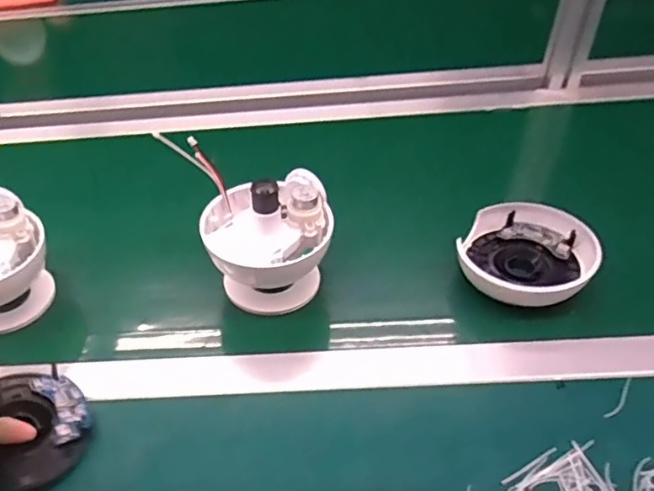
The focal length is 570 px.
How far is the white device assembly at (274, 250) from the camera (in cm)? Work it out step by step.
Endpoints: (266, 179), (266, 315)
Physical size ≈ 12.4 cm
Size in pixels = 315 − 179 = 136 px
Distance from the camera = focal length × physical size / size in pixels = 570 × 12.4 / 136 = 52.0 cm
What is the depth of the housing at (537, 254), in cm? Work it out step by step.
Endpoints: (457, 254), (603, 254)
Physical size ≈ 13.2 cm
Size in pixels = 603 − 457 = 146 px
Distance from the camera = focal length × physical size / size in pixels = 570 × 13.2 / 146 = 51.5 cm
